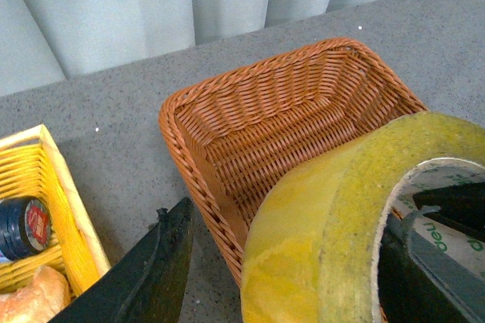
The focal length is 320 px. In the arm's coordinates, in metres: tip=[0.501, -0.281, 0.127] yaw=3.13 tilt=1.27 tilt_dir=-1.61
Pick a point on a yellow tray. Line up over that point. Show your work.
Yellow tray: at (26, 163)
Where the gripper would land: (275, 214)
Error right in the picture ≈ -0.181 m
Error up in the picture ≈ 0.116 m
Picture right, in the arm's axes = (cos(yaw), sin(yaw)) = (cos(3.13), sin(3.13)) = (-1.000, 0.012)
Picture up, in the arm's axes = (-sin(yaw), cos(yaw)) = (-0.012, -1.000)
Move = error right × picture right + error up × picture up = -0.181 × (-1.000, 0.012) + 0.116 × (-0.012, -1.000) = (0.180, -0.118) m
Target = tip + move = (0.501, -0.281) + (0.180, -0.118) = (0.681, -0.399) m
Length of the move = √(0.180² + (-0.118)²) = 0.215 m
Lined up before the move (within 0.02 m)? 0.215 ≥ 0.02, so no
